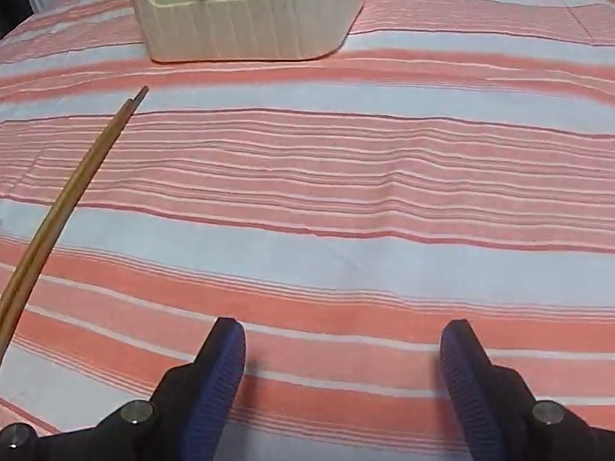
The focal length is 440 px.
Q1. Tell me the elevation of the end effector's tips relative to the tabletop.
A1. Roughly 1.7 centimetres.

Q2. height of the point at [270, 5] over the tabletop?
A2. Roughly 4.0 centimetres.

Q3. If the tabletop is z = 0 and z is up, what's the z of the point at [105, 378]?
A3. Roughly 0.0 centimetres.

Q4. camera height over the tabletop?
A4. Roughly 13.7 centimetres.

